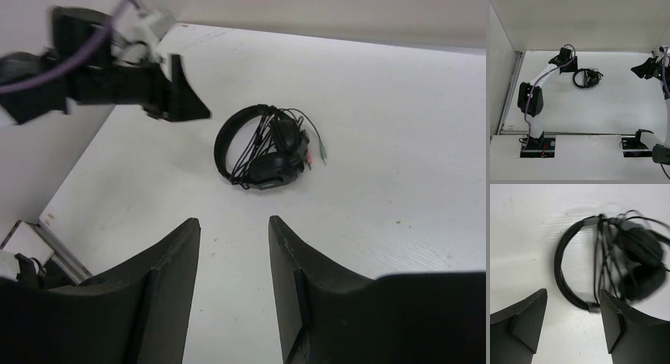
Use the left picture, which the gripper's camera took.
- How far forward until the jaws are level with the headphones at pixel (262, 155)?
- 11.3 in
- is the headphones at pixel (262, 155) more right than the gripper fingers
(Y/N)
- Y
